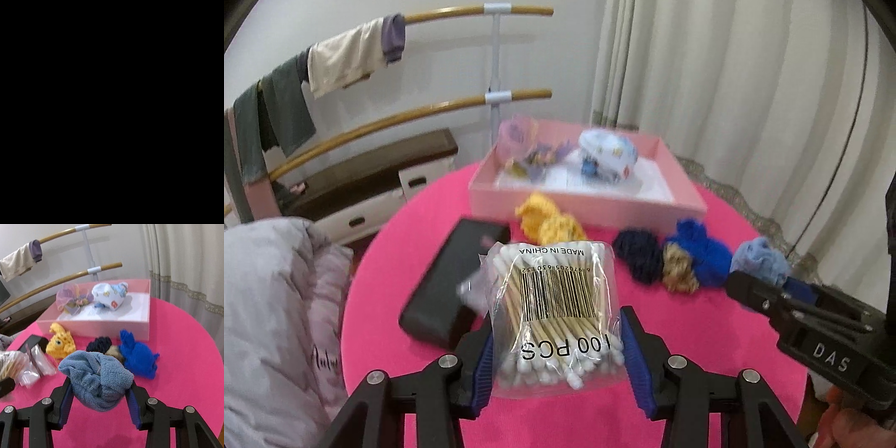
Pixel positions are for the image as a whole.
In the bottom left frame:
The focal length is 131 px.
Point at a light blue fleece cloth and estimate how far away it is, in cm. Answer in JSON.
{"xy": [98, 378], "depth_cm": 9.5}
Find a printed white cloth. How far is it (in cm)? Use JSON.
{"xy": [111, 296], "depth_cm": 30.5}
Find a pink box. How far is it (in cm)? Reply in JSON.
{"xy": [100, 327], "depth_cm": 26.1}
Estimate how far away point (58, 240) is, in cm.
105.2
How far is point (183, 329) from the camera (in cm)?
24.5
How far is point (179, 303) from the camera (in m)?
1.11
